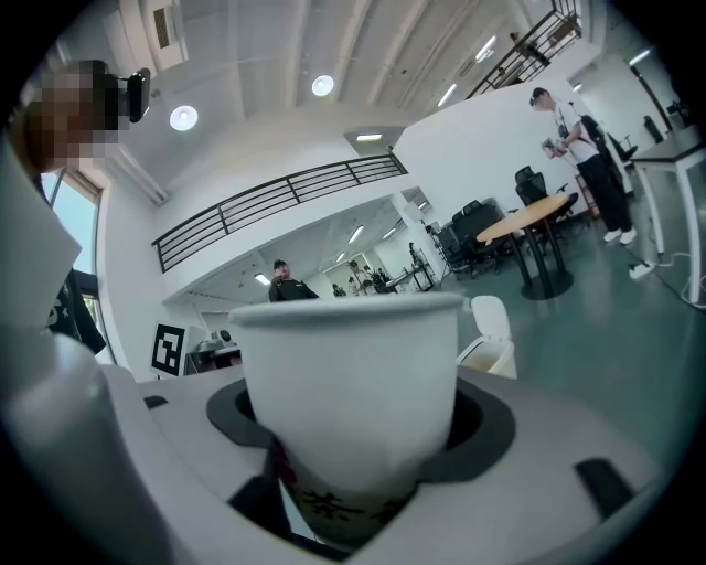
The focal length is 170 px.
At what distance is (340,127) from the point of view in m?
3.596

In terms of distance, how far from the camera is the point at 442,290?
2889 millimetres

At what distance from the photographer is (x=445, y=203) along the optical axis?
3418 millimetres

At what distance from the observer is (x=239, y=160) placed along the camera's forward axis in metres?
2.740

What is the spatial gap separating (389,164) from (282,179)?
2.903 meters

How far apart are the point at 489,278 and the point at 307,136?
497.1 centimetres

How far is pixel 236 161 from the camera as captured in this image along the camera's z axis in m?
2.713

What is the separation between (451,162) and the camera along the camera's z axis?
2723 mm

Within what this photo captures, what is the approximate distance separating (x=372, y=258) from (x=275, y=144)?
180.38 inches

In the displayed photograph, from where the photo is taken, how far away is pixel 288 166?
3.144m

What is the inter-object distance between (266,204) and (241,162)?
4.290 ft

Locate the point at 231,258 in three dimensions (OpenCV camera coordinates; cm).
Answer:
(-205.8, -37.1, 241.3)

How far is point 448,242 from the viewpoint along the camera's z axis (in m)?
3.110

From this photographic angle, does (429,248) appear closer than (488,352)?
No

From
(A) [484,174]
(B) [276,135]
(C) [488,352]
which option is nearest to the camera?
(C) [488,352]

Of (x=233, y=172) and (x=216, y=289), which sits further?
(x=216, y=289)

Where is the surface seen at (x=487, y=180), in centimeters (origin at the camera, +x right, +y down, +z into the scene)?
(244.0, -185.0, 231.0)
